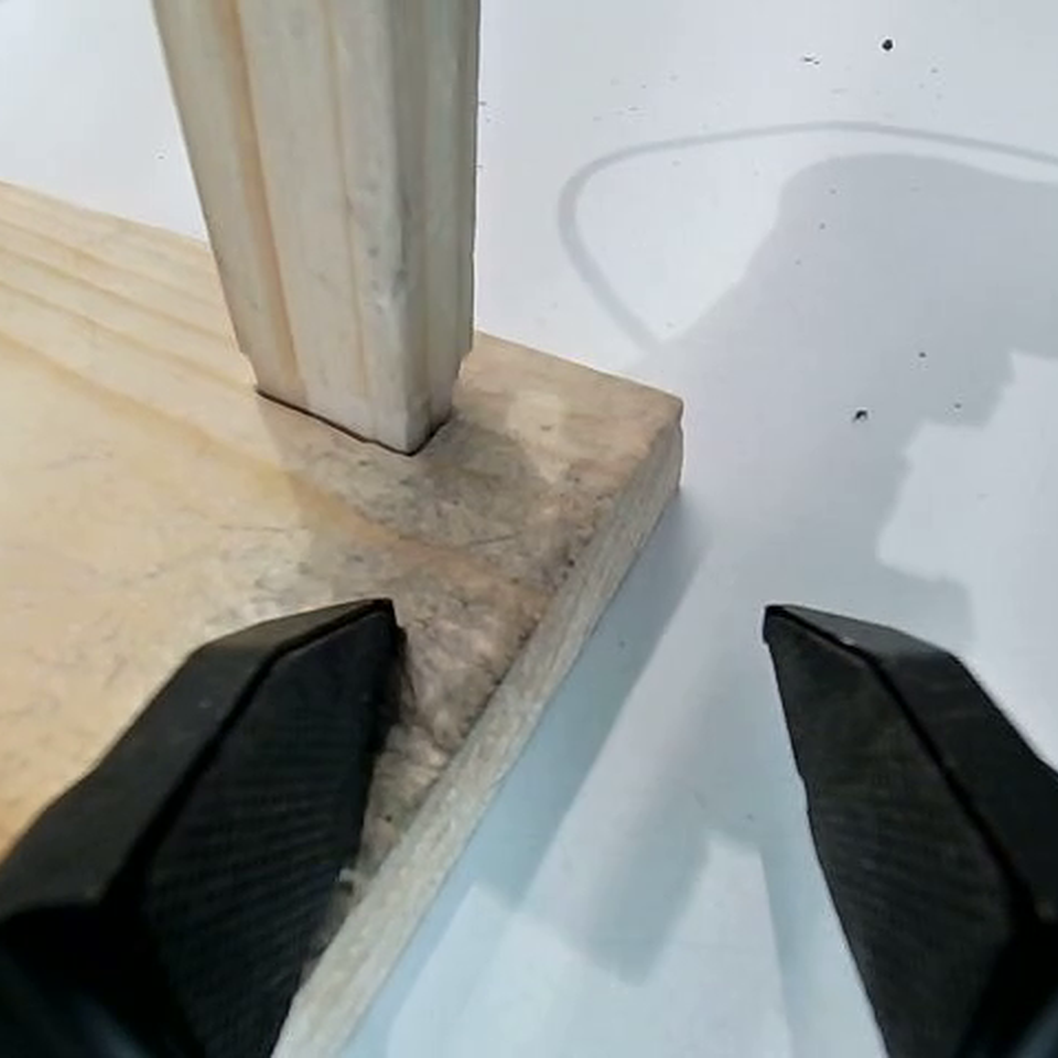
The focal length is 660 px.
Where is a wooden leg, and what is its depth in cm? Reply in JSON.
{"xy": [325, 109], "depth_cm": 8.6}
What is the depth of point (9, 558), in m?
0.11
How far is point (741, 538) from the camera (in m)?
0.14
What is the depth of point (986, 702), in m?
0.06
